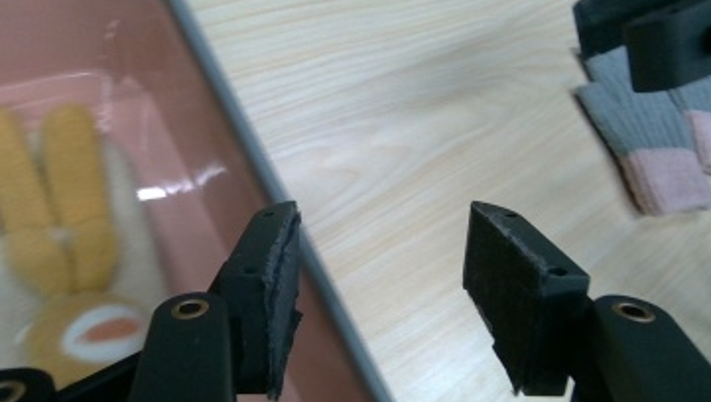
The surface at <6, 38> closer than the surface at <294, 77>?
yes
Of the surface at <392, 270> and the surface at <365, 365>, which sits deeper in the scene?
the surface at <392, 270>
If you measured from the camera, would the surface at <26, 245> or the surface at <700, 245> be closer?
the surface at <26, 245>
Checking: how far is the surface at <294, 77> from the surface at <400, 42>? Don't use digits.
nine centimetres
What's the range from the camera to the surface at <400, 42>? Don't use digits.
thirty centimetres
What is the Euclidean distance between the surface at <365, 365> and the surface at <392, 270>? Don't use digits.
twelve centimetres
